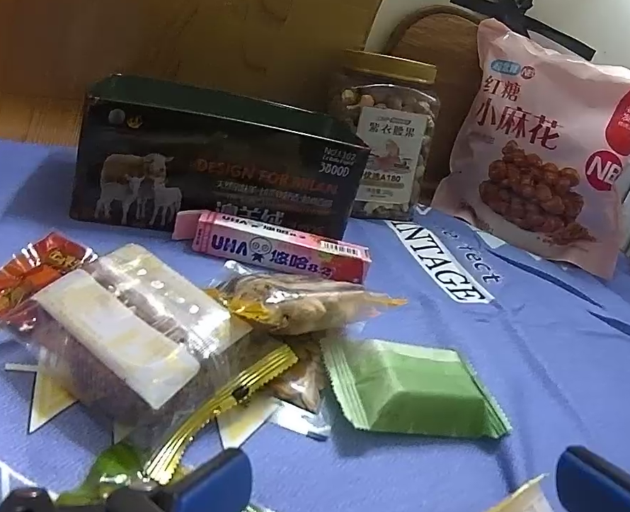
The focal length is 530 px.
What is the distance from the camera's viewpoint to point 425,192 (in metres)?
0.614

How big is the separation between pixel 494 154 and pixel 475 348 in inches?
11.36

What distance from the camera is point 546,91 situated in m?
0.494

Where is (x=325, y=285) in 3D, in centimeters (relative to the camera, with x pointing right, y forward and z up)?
(0.5, 26.5, -1.5)

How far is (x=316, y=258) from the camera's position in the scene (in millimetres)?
349

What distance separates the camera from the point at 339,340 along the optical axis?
270mm

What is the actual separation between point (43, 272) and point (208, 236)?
0.385 ft

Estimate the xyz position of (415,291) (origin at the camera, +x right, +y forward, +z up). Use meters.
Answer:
(0.070, 0.364, -0.024)

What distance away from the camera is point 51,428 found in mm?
183

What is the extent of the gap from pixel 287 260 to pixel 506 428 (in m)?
0.176

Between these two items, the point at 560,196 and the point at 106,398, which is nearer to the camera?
the point at 106,398

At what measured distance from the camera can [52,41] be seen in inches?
16.85

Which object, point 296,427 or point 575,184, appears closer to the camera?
point 296,427

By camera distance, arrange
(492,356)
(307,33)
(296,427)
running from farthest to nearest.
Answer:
1. (307,33)
2. (492,356)
3. (296,427)

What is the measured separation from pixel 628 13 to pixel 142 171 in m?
0.658

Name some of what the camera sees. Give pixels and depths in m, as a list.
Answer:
- dark box (214,163): 0.350 m
- green wrapped bar (419,389): 0.235 m
- pink candy box (277,248): 0.346 m
- pink snack bag (553,163): 0.496 m
- nut jar (391,127): 0.469 m
- peanut packet (306,301): 0.243 m

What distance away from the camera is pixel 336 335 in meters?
0.273

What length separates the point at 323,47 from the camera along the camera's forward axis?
20.54 inches
